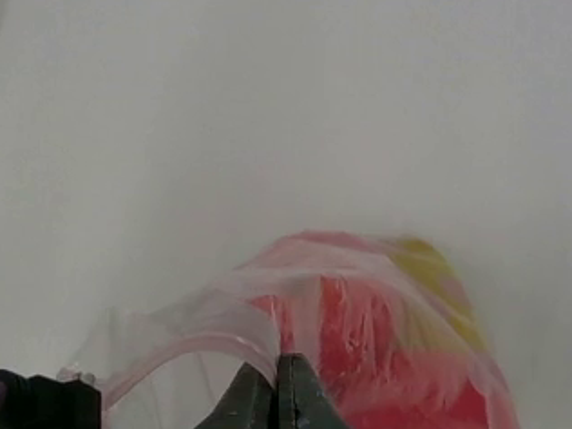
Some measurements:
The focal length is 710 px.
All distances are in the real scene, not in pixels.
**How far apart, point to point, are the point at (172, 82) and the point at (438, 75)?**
I get 18.5 cm.

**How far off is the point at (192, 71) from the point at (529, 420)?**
Close to 32.4 cm.

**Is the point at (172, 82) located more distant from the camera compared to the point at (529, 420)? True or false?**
true

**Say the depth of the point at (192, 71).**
Close to 51.4 cm.

